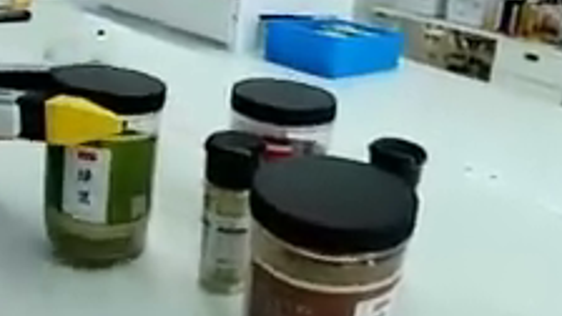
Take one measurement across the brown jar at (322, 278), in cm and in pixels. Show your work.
Real size ≈ 7.1 cm
Opposite edges: (251, 274), (396, 283)
Apparent size = √((396 − 251)² + (283 − 274)²) = 145 px
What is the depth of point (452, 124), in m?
0.86
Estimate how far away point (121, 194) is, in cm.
32.9
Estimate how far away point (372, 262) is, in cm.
23.4
